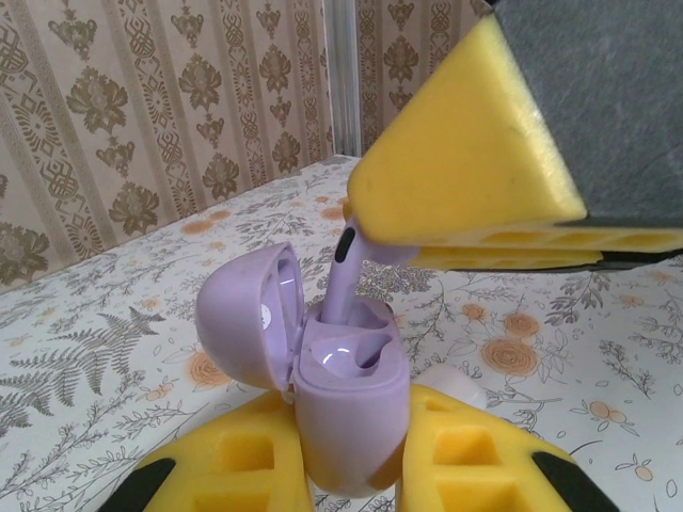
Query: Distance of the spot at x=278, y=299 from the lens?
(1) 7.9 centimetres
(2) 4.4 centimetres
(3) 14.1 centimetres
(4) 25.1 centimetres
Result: (1) 7.9 centimetres
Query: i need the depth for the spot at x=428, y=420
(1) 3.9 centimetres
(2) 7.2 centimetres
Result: (2) 7.2 centimetres
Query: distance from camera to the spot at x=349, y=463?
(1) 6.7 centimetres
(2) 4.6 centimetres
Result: (1) 6.7 centimetres
